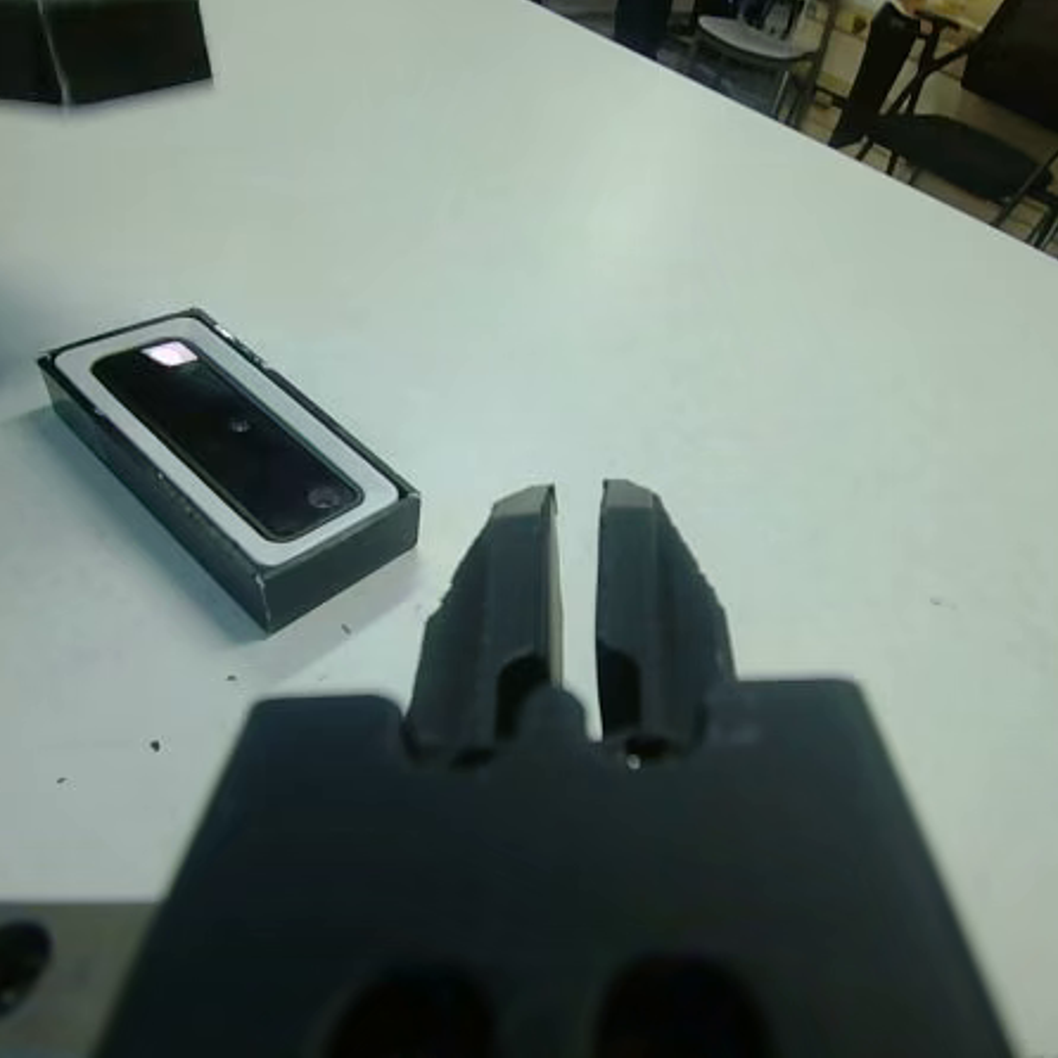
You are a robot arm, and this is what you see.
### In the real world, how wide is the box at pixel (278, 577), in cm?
5.1 centimeters.

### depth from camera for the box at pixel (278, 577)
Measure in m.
0.165 meters.

